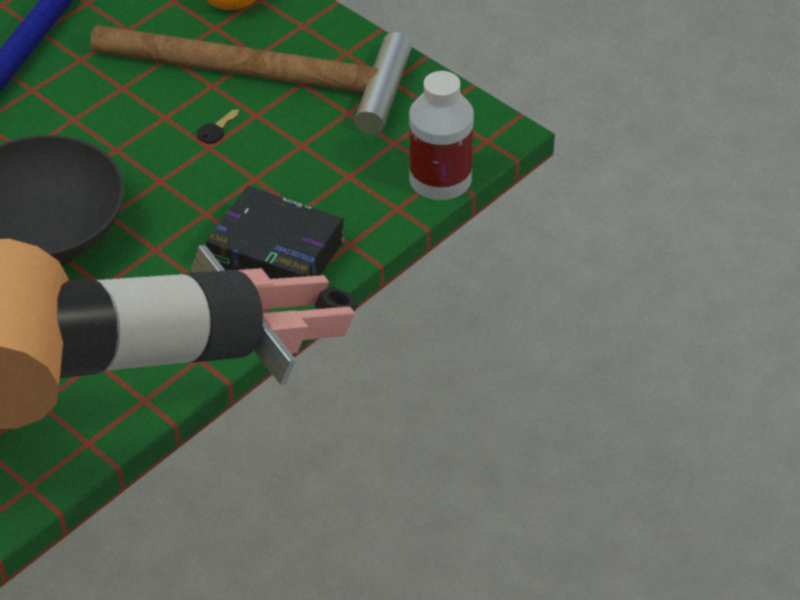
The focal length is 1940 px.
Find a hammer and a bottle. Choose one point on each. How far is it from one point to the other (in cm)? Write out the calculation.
Hammer: pixel (273, 65), depth ≈ 175.3 cm
Bottle: pixel (440, 139), depth ≈ 161.5 cm
Offset in the image plane ≈ 16.7 cm
Depth offset = 175.3 − 161.5 = 13.8 cm
Total distance = √(offset in the image plane² + depth offset²) = √(16.7² + 13.8²) = 21.7 cm
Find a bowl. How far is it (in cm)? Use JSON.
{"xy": [58, 194], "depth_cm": 166.7}
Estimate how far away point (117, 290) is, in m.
1.296
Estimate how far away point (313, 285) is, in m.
1.433
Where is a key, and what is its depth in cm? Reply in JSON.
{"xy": [215, 129], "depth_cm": 172.3}
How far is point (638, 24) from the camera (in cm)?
327.5
